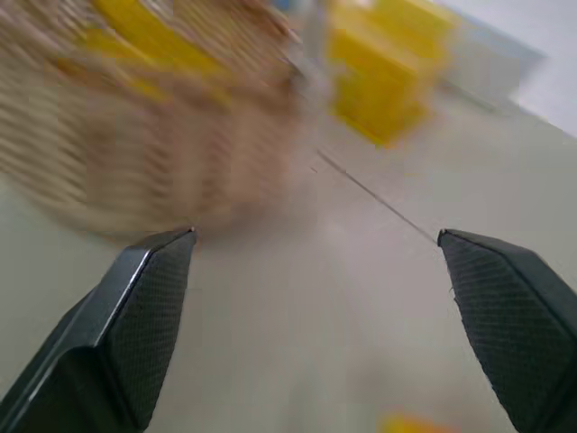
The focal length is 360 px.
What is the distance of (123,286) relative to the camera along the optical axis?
0.07 meters

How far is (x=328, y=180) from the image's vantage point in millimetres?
294

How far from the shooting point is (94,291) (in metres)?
0.07

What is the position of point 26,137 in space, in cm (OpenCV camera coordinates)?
(-12.0, -3.7, 16.5)

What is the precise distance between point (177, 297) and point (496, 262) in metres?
0.07

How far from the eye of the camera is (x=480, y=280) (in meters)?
0.08

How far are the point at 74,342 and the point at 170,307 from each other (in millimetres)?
27

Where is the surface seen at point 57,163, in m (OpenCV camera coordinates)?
(-0.109, -0.025, 0.170)

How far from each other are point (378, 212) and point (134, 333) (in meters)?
0.25

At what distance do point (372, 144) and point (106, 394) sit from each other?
1.069 ft

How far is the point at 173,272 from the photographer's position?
0.272 feet

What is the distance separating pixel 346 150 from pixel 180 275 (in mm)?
266

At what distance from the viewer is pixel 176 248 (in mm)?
85

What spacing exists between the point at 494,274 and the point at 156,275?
72mm

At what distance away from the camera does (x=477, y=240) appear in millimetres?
84

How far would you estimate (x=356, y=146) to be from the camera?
33.8 centimetres

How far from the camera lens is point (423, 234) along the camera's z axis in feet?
0.94

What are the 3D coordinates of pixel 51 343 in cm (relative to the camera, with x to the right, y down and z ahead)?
(-3.7, 2.0, 5.6)
